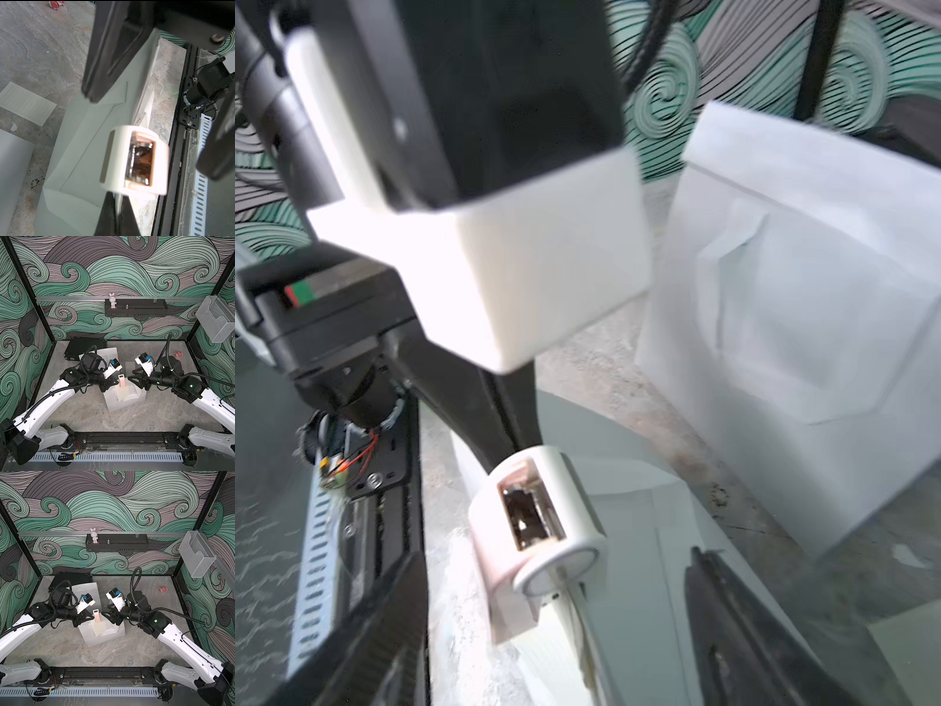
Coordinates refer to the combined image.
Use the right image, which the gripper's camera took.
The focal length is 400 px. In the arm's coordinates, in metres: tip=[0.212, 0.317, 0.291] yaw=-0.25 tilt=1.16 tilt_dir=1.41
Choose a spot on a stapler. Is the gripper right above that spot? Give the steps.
Stapler: pixel (540, 539)
Where the gripper would land: (554, 580)
Offset right in the image ≈ -0.004 m
Offset up in the image ≈ 0.009 m
Image right, in the arm's axes = (cos(yaw), sin(yaw)) = (cos(-0.25), sin(-0.25)) = (0.969, -0.247)
Image up, in the arm's axes = (-sin(yaw), cos(yaw)) = (0.247, 0.969)
Move = offset right * image right + offset up * image up = -0.004 * (0.969, -0.247) + 0.009 * (0.247, 0.969) = (-0.002, 0.010) m
New position = tip + move = (0.212, 0.317) + (-0.002, 0.010) = (0.210, 0.327) m
Distance to move = sqrt((-0.002)^2 + 0.010^2) = 0.010 m
Lined up (within 0.02 m)? 0.010 < 0.02, so yes
